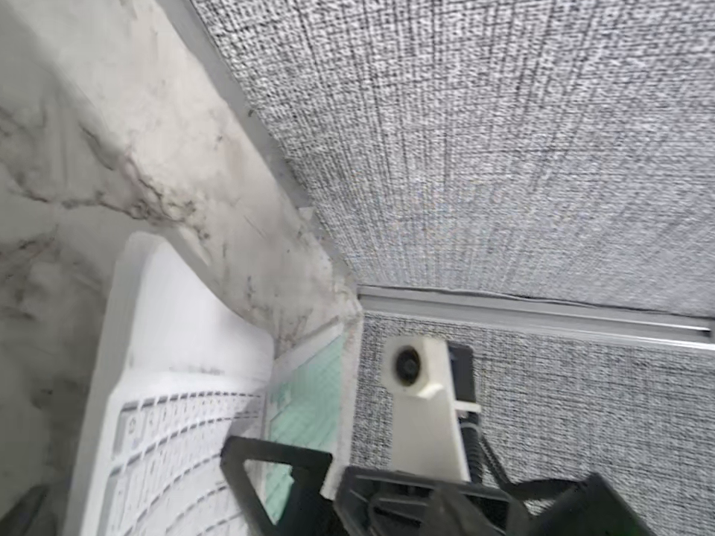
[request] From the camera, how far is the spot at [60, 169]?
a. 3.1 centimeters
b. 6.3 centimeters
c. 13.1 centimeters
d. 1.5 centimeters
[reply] c.
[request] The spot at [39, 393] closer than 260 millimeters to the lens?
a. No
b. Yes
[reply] b.
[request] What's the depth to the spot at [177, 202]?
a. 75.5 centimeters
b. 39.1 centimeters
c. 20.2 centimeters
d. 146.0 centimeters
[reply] c.
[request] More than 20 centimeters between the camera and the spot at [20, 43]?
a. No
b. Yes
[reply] a.
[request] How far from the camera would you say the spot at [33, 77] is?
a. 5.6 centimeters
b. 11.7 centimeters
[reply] b.
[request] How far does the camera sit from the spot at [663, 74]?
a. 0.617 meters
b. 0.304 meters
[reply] b.
